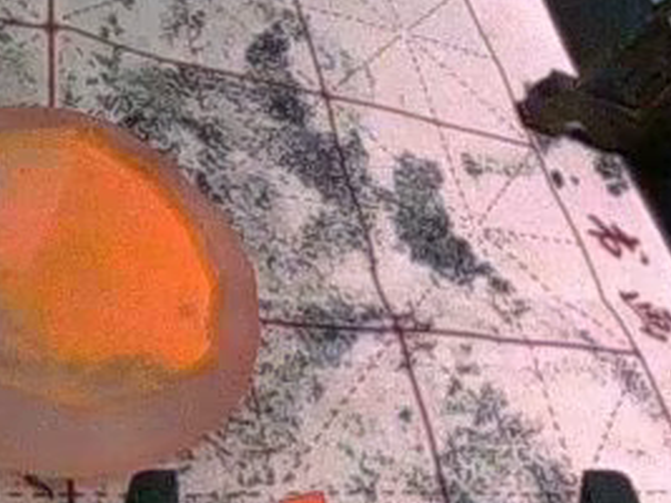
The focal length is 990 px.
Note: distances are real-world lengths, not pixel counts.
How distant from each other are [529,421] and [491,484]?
0.098 feet

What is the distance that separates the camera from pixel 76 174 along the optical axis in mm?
249

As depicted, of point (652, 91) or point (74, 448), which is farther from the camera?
point (652, 91)

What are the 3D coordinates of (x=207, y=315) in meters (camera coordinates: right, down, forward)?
(-0.031, 0.015, 0.243)

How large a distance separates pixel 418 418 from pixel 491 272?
0.251 feet

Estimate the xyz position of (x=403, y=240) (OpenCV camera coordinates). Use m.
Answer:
(0.022, -0.004, 0.323)

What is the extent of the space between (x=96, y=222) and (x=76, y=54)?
0.262 ft

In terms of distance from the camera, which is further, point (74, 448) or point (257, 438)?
point (257, 438)

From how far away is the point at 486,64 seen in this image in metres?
0.421

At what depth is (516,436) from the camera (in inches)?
11.51

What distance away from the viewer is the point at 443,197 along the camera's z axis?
349 millimetres

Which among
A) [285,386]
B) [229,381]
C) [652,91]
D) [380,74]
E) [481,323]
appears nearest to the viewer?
[229,381]

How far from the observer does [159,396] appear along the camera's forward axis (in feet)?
0.742

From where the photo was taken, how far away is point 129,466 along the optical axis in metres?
0.219

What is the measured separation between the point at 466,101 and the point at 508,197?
49 mm

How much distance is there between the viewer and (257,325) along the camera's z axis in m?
0.251

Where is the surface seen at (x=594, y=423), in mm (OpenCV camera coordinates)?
(80, 53, 311)

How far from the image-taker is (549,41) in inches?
18.25

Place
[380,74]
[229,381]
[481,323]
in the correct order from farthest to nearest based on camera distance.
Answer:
[380,74] → [481,323] → [229,381]

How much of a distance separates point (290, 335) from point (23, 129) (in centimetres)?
9.0

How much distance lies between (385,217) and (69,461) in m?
0.146

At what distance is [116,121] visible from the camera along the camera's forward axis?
11.49 inches
